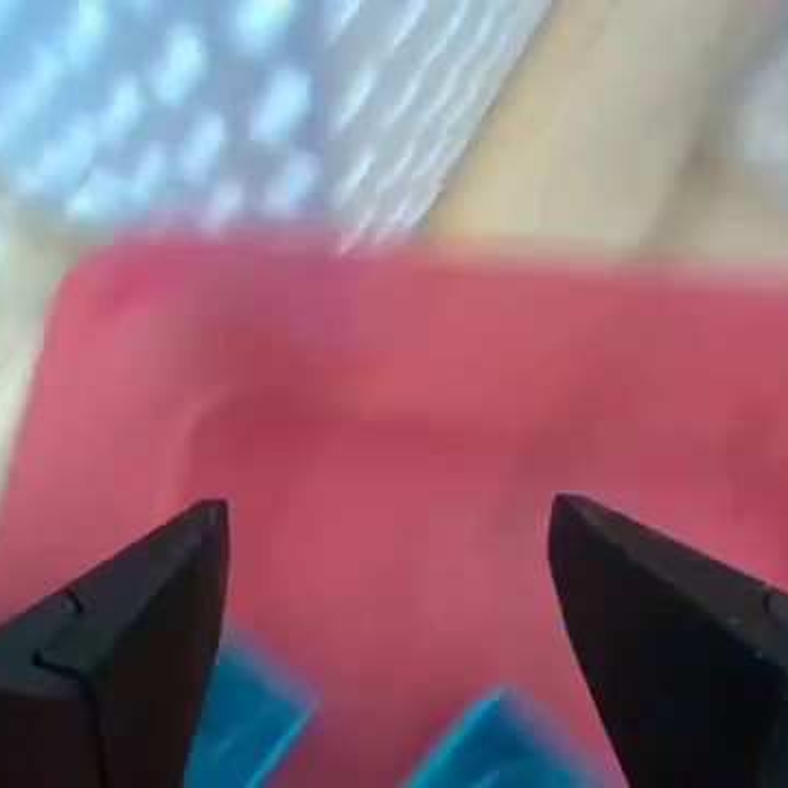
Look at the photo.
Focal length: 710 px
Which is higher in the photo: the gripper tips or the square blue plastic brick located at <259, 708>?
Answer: the gripper tips
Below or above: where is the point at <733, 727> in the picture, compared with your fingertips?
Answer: below
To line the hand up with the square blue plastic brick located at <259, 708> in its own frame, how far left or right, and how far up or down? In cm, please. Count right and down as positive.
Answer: (-2.5, 5.3)
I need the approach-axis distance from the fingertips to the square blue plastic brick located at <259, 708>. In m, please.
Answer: 0.018
